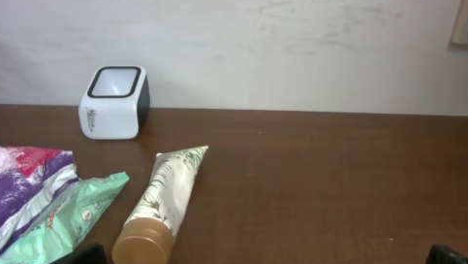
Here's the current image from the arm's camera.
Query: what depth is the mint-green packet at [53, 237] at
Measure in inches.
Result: The depth is 11.0 inches.
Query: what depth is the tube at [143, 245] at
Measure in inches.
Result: The depth is 10.5 inches.
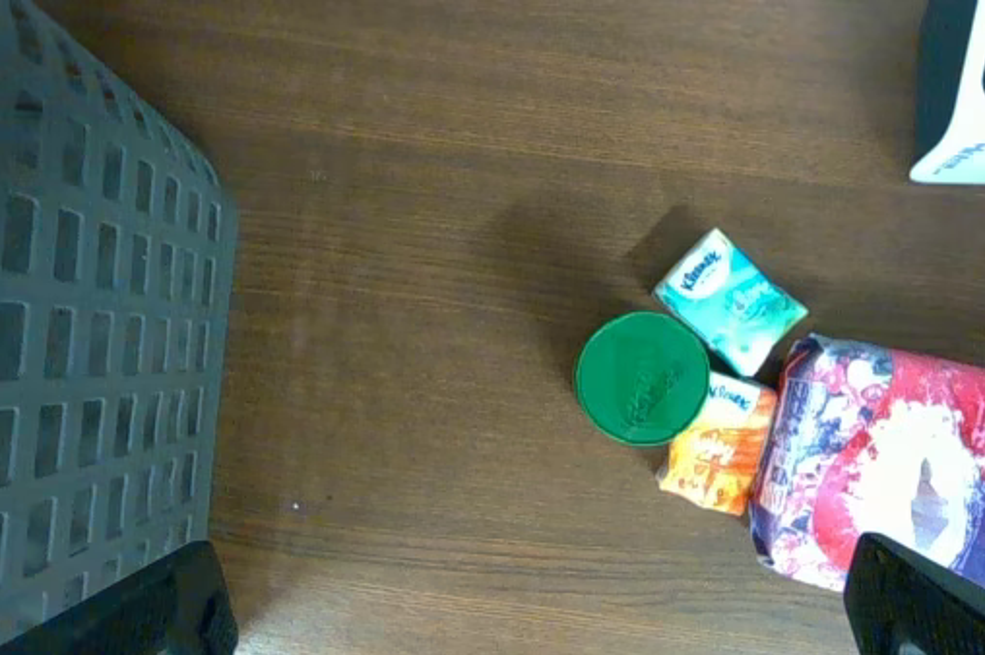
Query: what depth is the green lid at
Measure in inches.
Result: The depth is 12.2 inches.
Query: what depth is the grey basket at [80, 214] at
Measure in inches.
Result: The depth is 9.5 inches.
